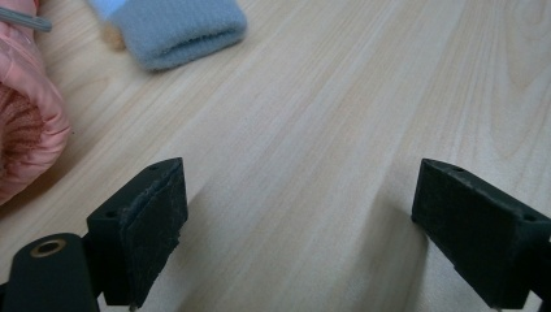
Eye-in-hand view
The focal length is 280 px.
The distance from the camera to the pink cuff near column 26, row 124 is 0.09 m.
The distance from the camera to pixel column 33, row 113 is 0.09 m.
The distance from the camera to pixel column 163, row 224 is 0.07 m.
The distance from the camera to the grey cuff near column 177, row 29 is 0.12 m.
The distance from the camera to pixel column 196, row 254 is 0.10 m.
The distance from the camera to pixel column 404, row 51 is 0.14 m.
